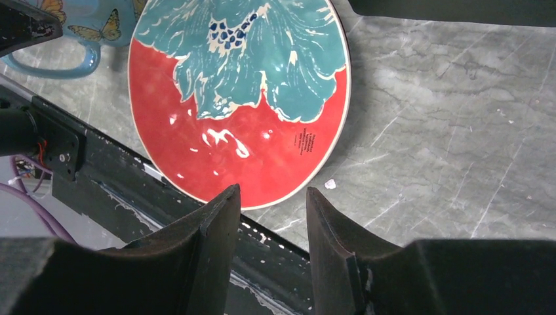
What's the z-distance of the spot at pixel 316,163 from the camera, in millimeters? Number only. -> 219
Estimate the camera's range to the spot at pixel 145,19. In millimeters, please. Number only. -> 261
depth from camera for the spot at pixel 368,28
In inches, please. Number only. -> 8.9
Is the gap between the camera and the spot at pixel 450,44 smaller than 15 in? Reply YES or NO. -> YES.
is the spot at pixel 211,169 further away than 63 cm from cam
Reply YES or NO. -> NO.
